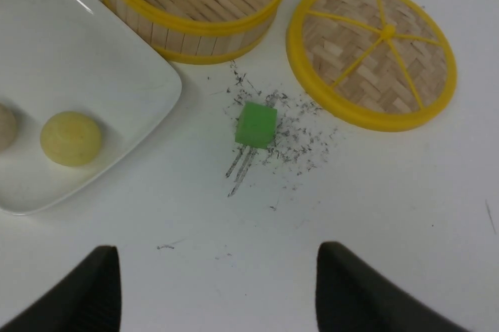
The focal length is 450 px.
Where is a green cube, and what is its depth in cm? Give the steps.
Position in the image: (256, 120)
Opposite edges: (251, 146), (262, 105)
Span in the image = sqrt((262 - 251)**2 + (146 - 105)**2) = 42 px
Physical span ~ 4.3 cm
Distance = focal length * physical span / span in the image = 450 * 4.3 / 42 = 46.1 cm
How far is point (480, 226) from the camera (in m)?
0.469
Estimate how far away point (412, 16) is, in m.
0.519
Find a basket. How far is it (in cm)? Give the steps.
Position in the image: (201, 14)
Opposite edges: (120, 18), (273, 18)
Span in the image = 273 - 120 = 153 px
Physical span ~ 16.1 cm
Distance = focal length * physical span / span in the image = 450 * 16.1 / 153 = 47.4 cm
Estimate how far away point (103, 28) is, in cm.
49.9
